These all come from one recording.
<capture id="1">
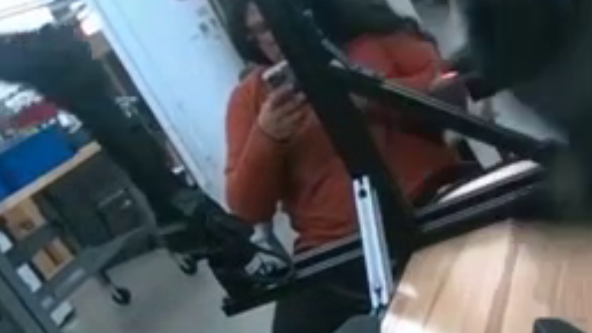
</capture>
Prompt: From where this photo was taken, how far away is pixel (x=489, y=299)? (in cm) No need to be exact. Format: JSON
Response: {"estimate_cm": 65}

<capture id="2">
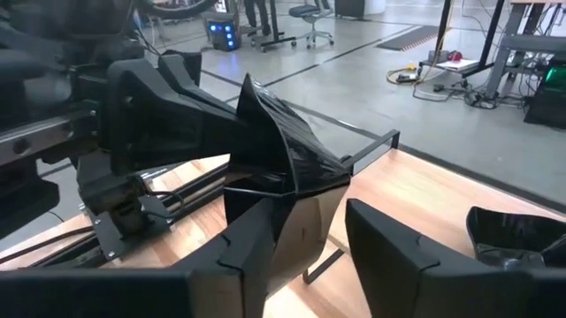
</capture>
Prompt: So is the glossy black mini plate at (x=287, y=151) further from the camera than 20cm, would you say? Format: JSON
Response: {"estimate": false}

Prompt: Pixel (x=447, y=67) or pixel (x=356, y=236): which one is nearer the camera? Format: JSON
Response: {"estimate": "pixel (x=356, y=236)"}

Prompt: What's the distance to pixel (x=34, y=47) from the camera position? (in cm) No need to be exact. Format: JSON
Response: {"estimate_cm": 15}

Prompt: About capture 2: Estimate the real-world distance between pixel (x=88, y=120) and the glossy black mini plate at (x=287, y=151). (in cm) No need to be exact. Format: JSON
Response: {"estimate_cm": 11}

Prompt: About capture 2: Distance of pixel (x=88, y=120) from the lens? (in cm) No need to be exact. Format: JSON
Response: {"estimate_cm": 15}

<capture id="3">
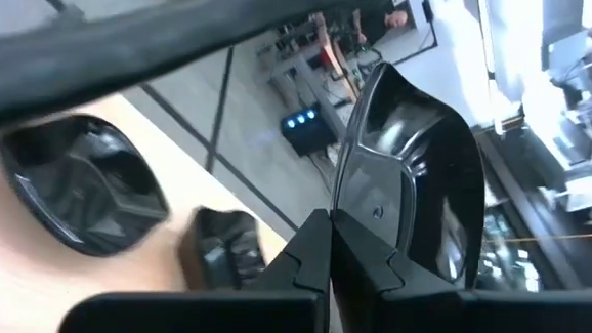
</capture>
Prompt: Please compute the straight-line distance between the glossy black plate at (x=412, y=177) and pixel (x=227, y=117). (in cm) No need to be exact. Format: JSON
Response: {"estimate_cm": 275}

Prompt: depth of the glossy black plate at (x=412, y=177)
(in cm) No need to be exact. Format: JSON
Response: {"estimate_cm": 13}

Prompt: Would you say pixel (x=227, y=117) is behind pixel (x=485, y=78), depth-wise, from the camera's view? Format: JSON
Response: {"estimate": false}

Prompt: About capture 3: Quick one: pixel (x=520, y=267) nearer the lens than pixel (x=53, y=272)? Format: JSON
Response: {"estimate": false}

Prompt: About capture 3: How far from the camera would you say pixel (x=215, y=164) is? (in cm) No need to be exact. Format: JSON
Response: {"estimate_cm": 234}

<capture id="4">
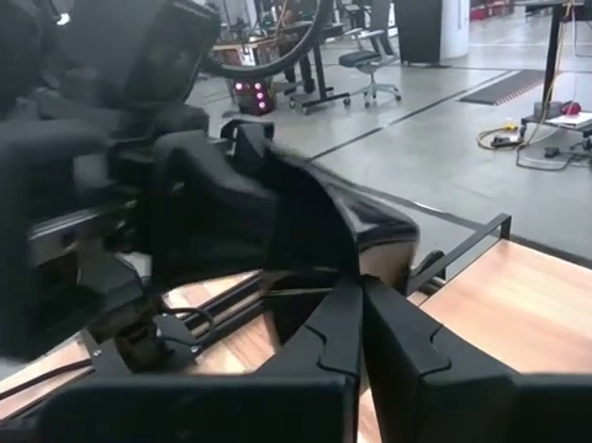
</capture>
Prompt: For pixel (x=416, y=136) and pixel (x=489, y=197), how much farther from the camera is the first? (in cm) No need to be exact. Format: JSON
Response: {"estimate_cm": 115}

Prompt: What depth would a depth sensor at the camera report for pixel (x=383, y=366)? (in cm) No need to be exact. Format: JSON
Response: {"estimate_cm": 8}

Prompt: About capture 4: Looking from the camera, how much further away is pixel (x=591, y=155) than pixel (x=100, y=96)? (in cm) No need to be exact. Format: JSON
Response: {"estimate_cm": 252}

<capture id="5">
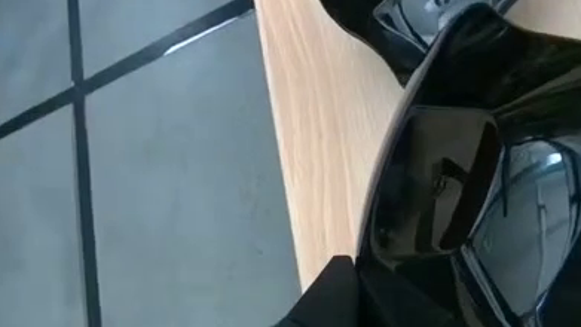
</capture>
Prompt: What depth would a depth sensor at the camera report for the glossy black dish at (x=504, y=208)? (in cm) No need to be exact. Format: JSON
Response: {"estimate_cm": 12}

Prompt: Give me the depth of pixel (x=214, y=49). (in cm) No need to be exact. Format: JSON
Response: {"estimate_cm": 167}

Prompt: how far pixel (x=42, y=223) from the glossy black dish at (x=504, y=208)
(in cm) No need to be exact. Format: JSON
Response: {"estimate_cm": 216}

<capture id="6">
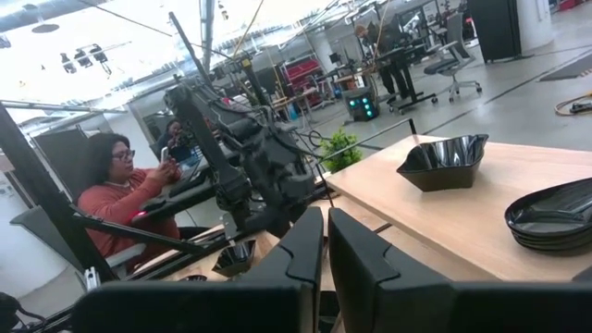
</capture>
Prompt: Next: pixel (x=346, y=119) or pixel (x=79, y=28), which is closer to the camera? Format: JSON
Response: {"estimate": "pixel (x=79, y=28)"}

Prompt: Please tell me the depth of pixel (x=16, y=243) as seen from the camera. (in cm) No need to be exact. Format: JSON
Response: {"estimate_cm": 321}

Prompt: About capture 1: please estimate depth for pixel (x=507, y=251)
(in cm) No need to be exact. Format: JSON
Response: {"estimate_cm": 72}

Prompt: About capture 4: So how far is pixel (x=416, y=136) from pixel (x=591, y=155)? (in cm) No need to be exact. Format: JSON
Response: {"estimate_cm": 140}

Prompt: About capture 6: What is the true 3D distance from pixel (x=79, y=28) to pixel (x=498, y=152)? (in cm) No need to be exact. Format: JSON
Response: {"estimate_cm": 487}

